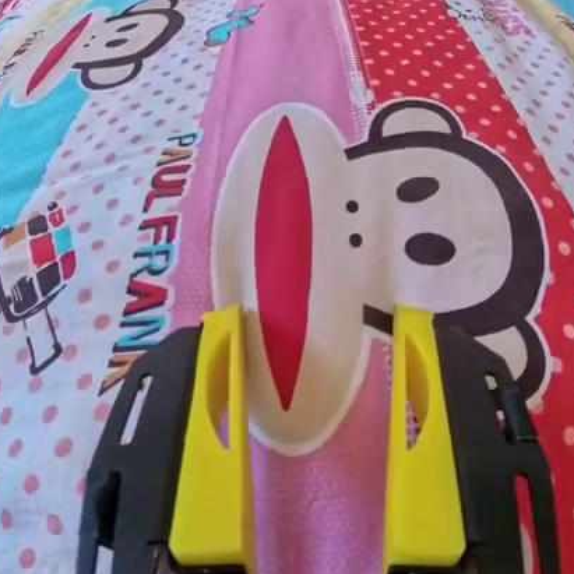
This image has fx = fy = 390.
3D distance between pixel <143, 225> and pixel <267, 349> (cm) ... 10.7
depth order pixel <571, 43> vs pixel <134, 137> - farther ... pixel <571, 43>
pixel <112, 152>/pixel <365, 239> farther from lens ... pixel <112, 152>
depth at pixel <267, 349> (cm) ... 16.6
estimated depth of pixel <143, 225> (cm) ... 21.4
